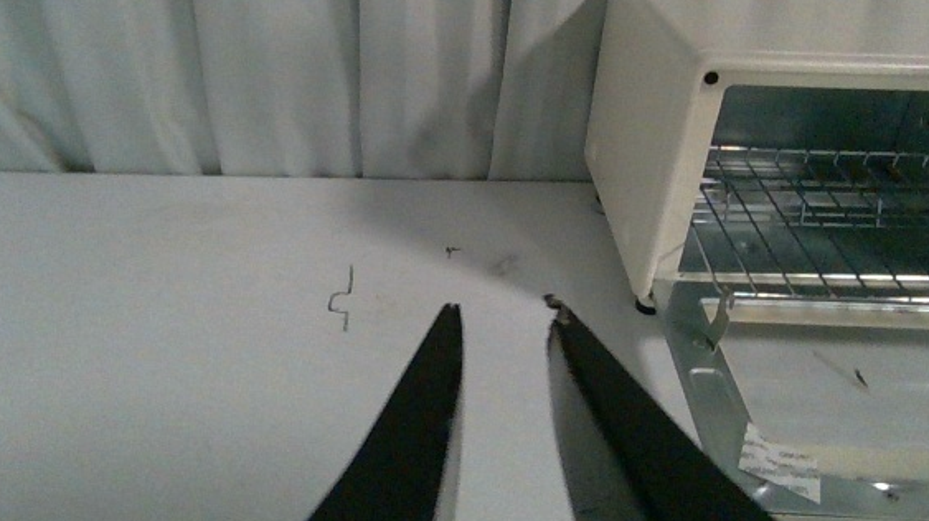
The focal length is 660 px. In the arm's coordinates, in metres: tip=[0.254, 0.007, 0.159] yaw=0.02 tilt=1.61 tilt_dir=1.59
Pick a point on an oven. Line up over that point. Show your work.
Oven: pixel (649, 131)
Going straight down, the gripper lands: below the picture
Error right in the picture ≈ 0.134 m
Error up in the picture ≈ 0.299 m
Picture right, in the arm's axes = (cos(yaw), sin(yaw)) = (cos(0.02), sin(0.02)) = (1.000, 0.020)
Picture up, in the arm's axes = (-sin(yaw), cos(yaw)) = (-0.020, 1.000)
Move = error right × picture right + error up × picture up = 0.134 × (1.000, 0.020) + 0.299 × (-0.020, 1.000) = (0.128, 0.302) m
Goal = tip + move = (0.254, 0.007) + (0.128, 0.302) = (0.382, 0.309) m
Length of the move = √(0.128² + 0.302²) = 0.328 m
Lined up already (within 0.02 m)? 0.328 ≥ 0.02, so no
